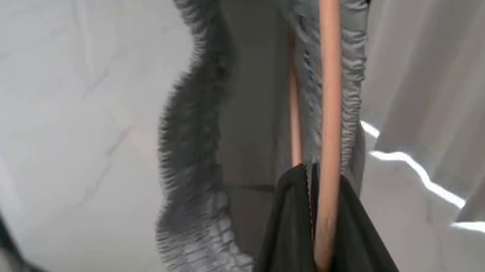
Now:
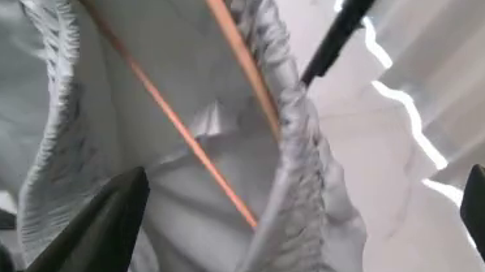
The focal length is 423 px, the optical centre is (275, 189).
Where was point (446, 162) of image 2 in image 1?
[464, 199]
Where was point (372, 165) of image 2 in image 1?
[395, 226]
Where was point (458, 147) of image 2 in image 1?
[470, 183]
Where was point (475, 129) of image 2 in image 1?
[478, 162]
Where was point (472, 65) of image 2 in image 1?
[452, 108]
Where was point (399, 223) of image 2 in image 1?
out of view
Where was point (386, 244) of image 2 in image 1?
out of view
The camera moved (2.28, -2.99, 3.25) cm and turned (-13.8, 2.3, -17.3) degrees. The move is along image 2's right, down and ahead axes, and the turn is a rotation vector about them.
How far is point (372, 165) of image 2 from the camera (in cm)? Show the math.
Same point in image 1: (395, 226)
Lens distortion: small
Without the rotation = (395, 226) rotated by (13.8, -2.3, 17.3) degrees = (376, 157)
Shift in y = 157 - 165 = -8 px, too small to triangulate
Estimated depth: about 141.0 cm
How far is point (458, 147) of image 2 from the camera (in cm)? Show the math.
Same point in image 1: (470, 183)
Lens distortion: small
Without the rotation = (470, 183) rotated by (13.8, -2.3, 17.3) degrees = (461, 138)
Shift in y = 138 - 147 = -9 px, too small to triangulate
Estimated depth: about 143.3 cm
